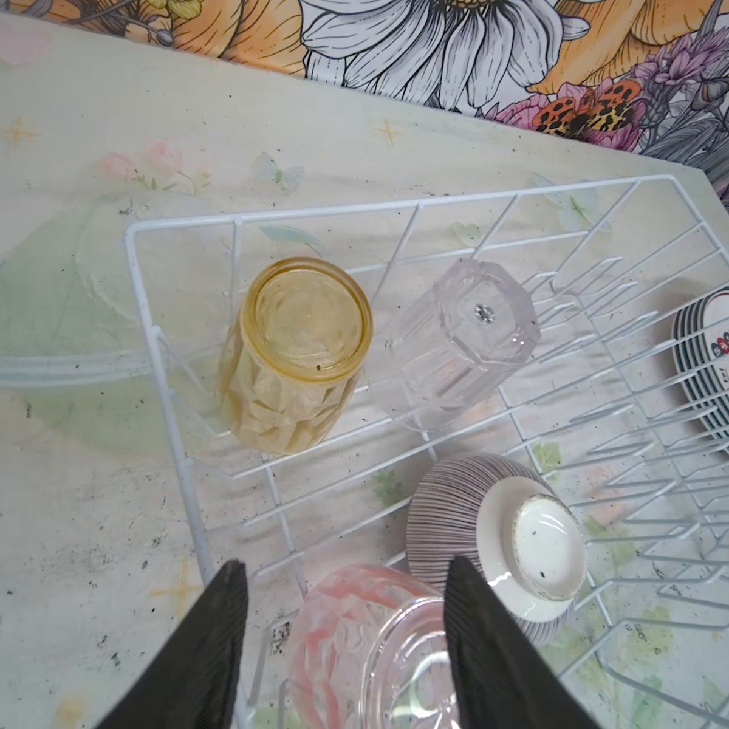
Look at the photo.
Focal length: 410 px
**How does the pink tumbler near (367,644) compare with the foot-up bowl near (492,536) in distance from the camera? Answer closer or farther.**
closer

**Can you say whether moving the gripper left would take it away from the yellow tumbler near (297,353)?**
no

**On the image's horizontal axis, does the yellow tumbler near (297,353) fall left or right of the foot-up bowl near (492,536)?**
left

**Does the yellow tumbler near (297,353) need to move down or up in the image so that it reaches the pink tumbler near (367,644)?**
down

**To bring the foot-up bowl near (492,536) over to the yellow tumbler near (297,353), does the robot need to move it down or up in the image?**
up

